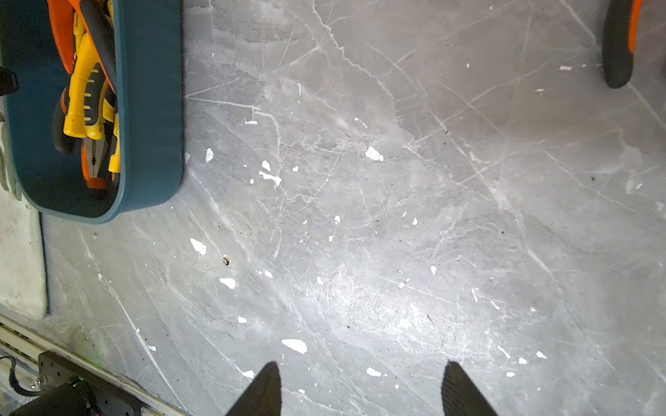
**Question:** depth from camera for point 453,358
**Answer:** 8.7 in

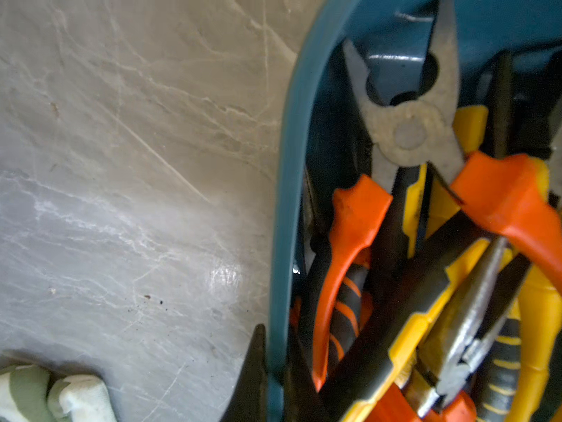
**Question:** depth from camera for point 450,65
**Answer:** 3.0 in

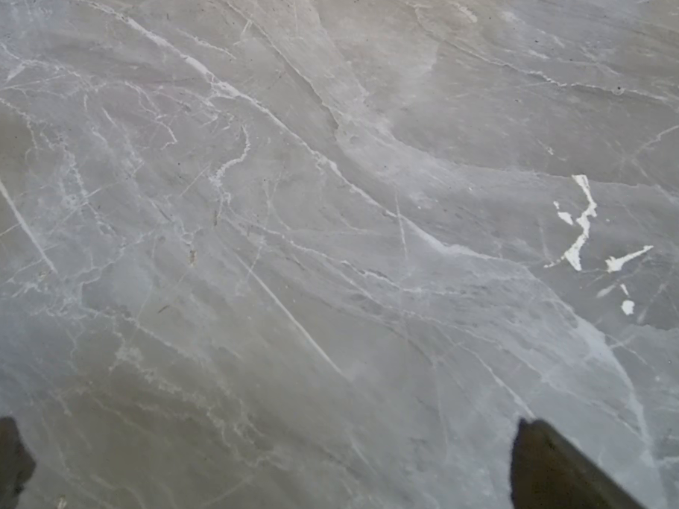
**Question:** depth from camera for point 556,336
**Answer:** 9.1 in

